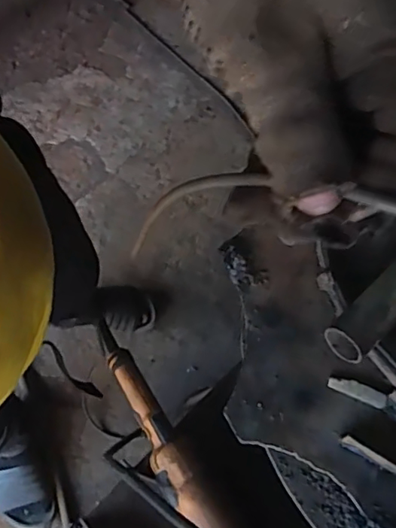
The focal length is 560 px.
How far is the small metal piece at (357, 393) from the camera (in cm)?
42.4
